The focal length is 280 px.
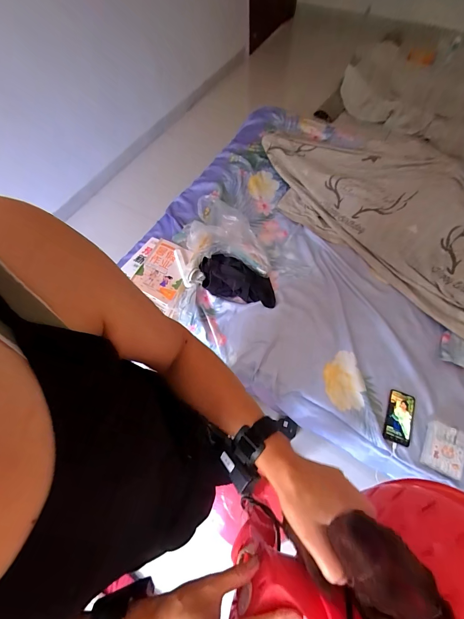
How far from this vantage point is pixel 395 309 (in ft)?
3.707

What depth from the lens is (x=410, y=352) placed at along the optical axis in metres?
1.060

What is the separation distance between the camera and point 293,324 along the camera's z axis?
119.8cm

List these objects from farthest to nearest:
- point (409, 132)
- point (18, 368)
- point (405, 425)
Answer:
point (409, 132) > point (405, 425) > point (18, 368)

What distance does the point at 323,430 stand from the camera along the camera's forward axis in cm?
102.8

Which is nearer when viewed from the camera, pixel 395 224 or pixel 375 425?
pixel 375 425

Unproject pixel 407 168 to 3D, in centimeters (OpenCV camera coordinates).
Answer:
(85.9, -69.0, 139.1)

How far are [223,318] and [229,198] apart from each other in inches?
25.30

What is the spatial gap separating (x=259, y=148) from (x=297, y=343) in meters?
1.193

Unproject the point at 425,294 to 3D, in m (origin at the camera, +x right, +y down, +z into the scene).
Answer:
(0.773, -0.061, 1.140)

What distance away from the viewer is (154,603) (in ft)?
1.053

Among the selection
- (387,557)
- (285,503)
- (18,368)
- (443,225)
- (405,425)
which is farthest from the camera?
(443,225)

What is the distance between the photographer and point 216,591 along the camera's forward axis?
317 millimetres

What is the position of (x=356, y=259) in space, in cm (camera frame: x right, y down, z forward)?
(54.9, -22.0, 125.8)

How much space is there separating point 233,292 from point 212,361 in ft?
2.865

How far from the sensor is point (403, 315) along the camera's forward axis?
1.114 meters

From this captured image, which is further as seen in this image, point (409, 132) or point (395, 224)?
point (409, 132)

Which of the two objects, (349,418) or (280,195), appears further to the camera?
(280,195)

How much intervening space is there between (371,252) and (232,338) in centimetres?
71.7

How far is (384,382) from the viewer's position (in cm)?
102.7

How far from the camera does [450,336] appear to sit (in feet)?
3.458

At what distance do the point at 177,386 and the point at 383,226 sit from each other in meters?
1.186

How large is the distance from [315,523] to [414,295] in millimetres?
1101
